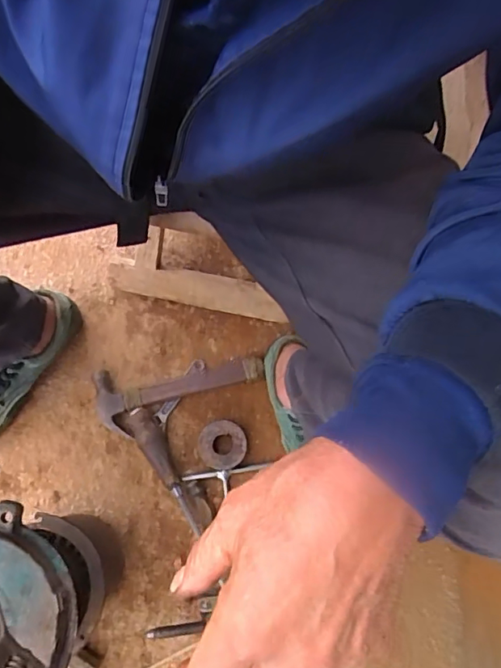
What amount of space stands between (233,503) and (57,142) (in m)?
0.333

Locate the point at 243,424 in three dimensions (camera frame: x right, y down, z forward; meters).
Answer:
(-0.010, 0.133, 0.773)

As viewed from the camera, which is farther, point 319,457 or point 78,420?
point 78,420

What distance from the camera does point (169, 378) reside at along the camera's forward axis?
78.4cm

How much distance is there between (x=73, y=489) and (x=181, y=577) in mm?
509

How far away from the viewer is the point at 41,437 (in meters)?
0.746

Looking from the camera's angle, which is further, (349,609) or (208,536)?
(208,536)

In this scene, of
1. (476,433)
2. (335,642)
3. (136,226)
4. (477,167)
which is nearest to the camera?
(335,642)

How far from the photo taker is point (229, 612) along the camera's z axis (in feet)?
0.713

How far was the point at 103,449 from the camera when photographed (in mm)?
748

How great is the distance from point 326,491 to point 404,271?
0.652ft

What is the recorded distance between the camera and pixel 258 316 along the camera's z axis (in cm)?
80.9

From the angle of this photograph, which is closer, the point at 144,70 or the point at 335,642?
the point at 335,642

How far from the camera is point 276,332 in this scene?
2.659 ft

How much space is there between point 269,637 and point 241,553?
34 mm

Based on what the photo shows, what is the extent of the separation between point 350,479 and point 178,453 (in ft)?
1.850

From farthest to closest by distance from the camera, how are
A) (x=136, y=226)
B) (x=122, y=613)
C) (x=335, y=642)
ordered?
(x=122, y=613) → (x=136, y=226) → (x=335, y=642)

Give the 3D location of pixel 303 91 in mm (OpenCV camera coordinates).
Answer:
(26, -120, 261)

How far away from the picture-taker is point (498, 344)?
9.75 inches

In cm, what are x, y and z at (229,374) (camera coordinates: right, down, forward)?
(-3.2, 6.1, 78.8)

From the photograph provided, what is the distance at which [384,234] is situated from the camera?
0.388 m

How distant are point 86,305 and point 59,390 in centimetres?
13.5

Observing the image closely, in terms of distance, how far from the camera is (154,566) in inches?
27.98
